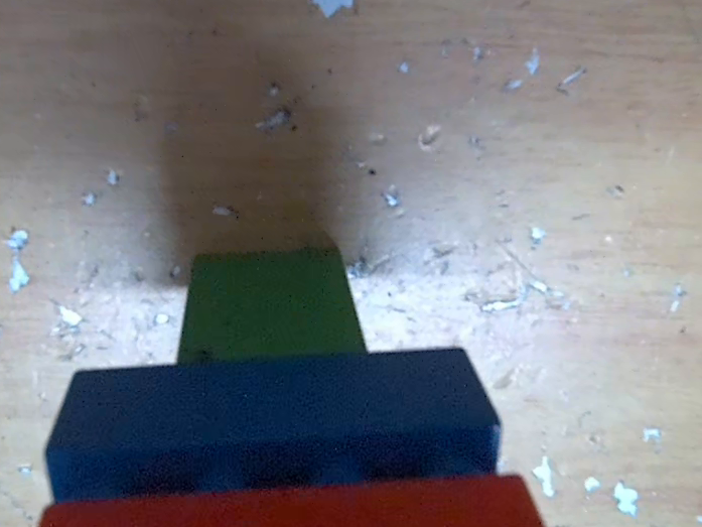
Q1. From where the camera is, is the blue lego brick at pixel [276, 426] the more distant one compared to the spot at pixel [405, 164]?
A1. No.

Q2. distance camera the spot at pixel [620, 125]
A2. 14.1 cm.

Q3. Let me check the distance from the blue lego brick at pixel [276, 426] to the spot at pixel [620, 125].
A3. 9.4 cm.

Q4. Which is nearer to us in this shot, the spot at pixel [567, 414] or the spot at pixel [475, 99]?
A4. The spot at pixel [475, 99].

